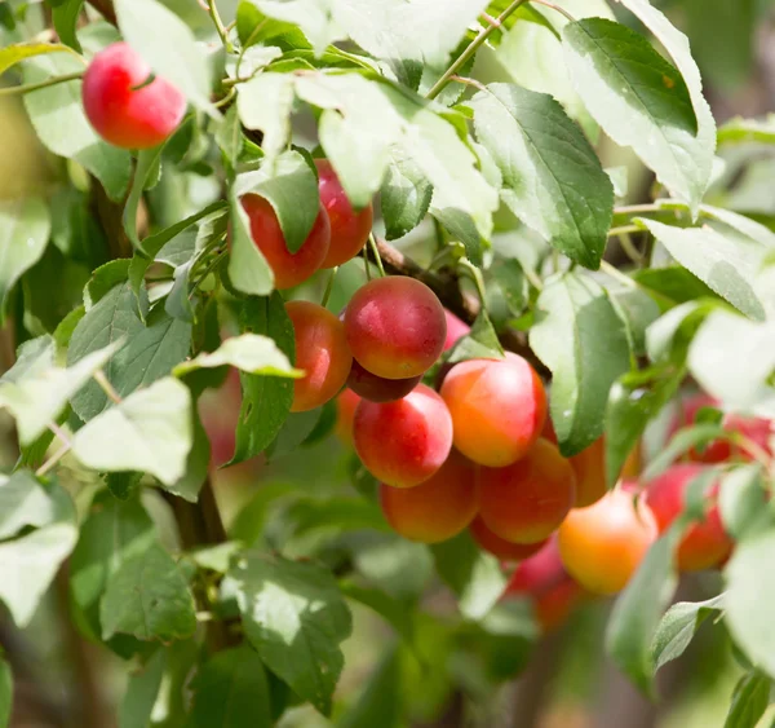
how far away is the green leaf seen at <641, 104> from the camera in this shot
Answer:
49.5 cm
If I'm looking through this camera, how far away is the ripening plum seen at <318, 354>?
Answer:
49.3 cm
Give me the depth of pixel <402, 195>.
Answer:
49.0 cm
